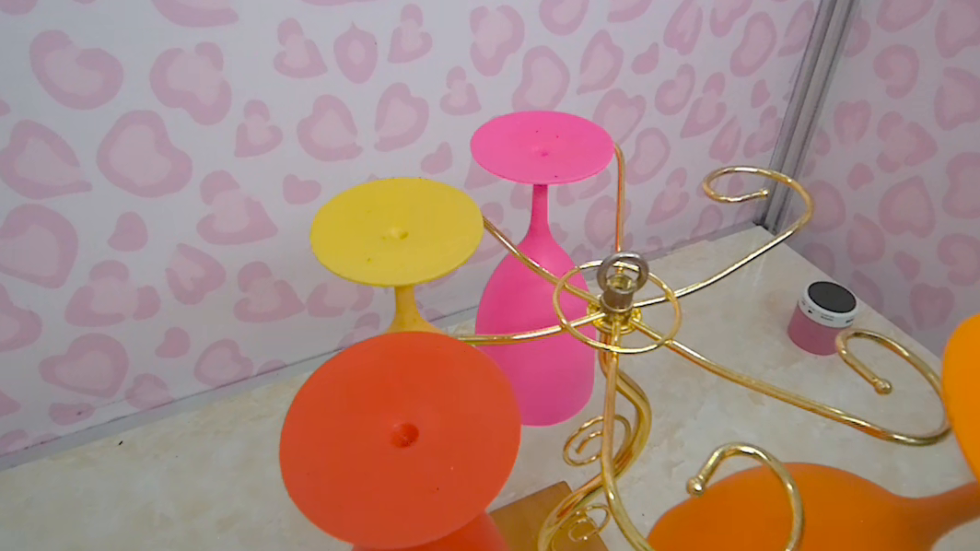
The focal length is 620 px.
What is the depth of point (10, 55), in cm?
45.7
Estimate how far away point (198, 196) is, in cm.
57.4
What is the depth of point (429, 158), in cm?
65.8
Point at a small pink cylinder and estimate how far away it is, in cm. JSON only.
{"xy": [824, 310], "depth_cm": 69.5}
